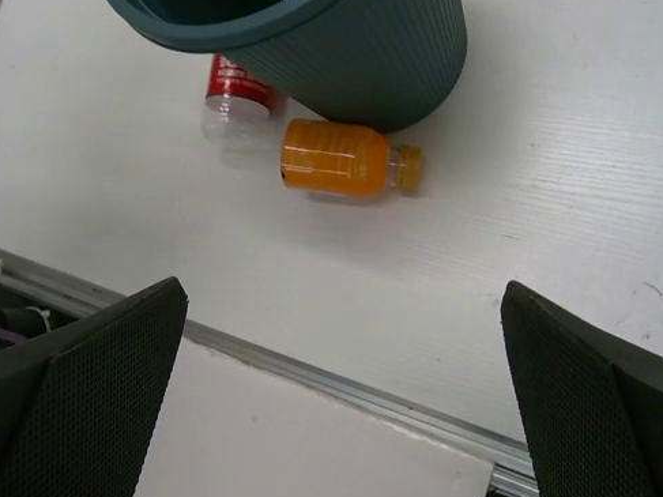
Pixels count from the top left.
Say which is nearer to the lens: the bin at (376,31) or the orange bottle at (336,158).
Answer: bin
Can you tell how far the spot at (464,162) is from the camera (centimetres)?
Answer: 45.7
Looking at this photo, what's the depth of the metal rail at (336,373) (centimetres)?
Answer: 48.1
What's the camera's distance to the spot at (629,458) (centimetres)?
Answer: 7.5
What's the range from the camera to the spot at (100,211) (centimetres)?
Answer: 62.5
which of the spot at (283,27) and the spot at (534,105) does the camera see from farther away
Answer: spot at (534,105)
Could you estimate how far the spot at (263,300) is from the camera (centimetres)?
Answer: 52.2
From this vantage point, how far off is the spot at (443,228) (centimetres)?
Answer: 45.8
